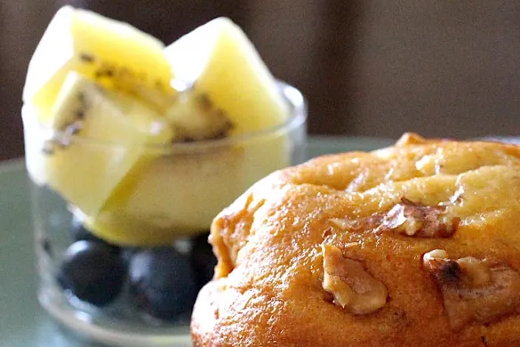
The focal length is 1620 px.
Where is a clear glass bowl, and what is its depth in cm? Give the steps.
Position in the image: (140, 224)
Edge pixels: (38, 299), (302, 101)
Span in the image = √((302 - 38)² + (299 - 101)²) = 330 px
True span ≈ 7.3 cm
Depth = focal length × true span / span in the image = 1620 × 7.3 / 330 = 35.8 cm
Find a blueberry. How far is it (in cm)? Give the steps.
Position in the image: (163, 282)
Edge pixels: (143, 250), (182, 316)
Span in the image = √((182 - 143)² + (316 - 250)²) = 77 px
True span ≈ 1.7 cm
Depth = focal length × true span / span in the image = 1620 × 1.7 / 77 = 35.8 cm
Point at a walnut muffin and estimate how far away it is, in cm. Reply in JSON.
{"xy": [416, 326], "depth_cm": 28.7}
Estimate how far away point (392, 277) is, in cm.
28.9
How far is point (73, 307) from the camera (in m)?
0.364
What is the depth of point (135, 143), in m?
0.347
